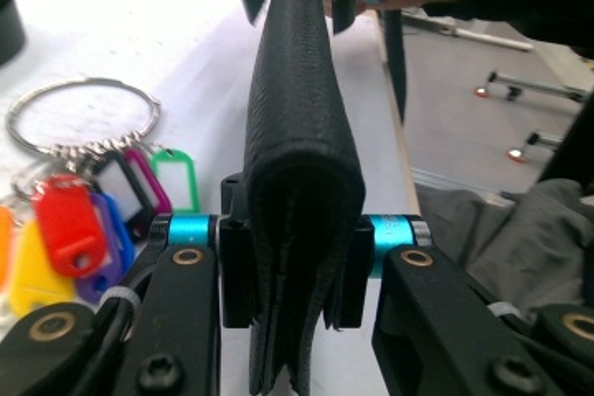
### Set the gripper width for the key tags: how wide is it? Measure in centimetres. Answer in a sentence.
The span of the key tags from edge to edge is 2.3 cm.

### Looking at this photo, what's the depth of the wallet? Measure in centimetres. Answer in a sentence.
In this image, the depth of the wallet is roughly 5.9 cm.

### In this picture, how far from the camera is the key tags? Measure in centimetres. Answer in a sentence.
The key tags is at a depth of 14.3 cm.

